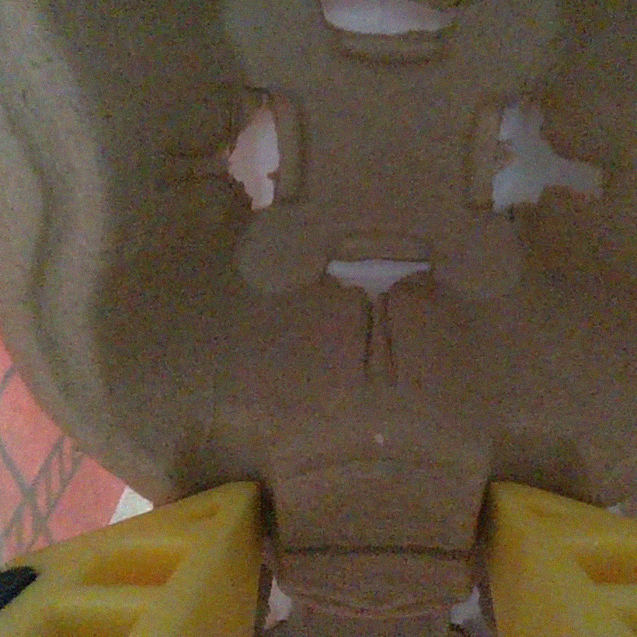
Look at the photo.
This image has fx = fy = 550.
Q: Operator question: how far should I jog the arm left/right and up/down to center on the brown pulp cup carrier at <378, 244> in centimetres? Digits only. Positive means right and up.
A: [0.1, 3.6]
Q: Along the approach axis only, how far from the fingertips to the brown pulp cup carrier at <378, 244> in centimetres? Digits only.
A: 3.3
